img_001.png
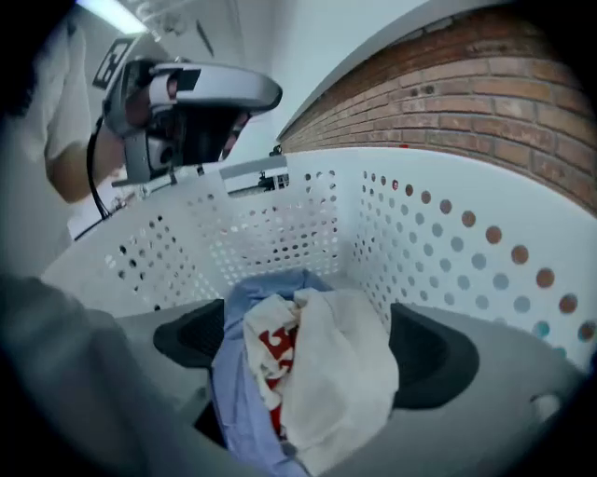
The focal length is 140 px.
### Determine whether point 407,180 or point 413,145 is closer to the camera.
point 407,180

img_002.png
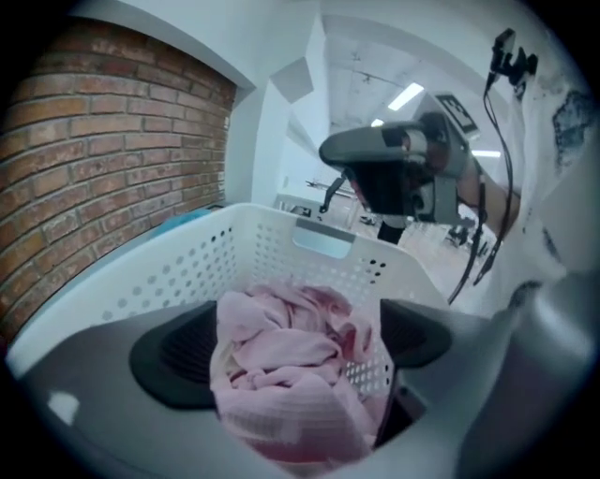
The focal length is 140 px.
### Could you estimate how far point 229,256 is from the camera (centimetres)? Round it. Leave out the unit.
19

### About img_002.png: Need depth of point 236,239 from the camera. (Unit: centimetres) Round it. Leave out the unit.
20

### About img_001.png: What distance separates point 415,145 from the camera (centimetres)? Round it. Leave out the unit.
41

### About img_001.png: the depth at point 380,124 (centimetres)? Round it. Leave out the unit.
54

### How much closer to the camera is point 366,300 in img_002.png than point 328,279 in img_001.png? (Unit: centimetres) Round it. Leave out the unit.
5

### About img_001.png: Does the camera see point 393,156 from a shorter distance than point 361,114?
yes

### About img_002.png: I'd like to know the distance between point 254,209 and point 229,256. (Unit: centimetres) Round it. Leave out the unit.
8

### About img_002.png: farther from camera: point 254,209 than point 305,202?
no

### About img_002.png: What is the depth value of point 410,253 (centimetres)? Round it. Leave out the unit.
15

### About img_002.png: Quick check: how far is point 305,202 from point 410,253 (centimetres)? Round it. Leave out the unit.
111

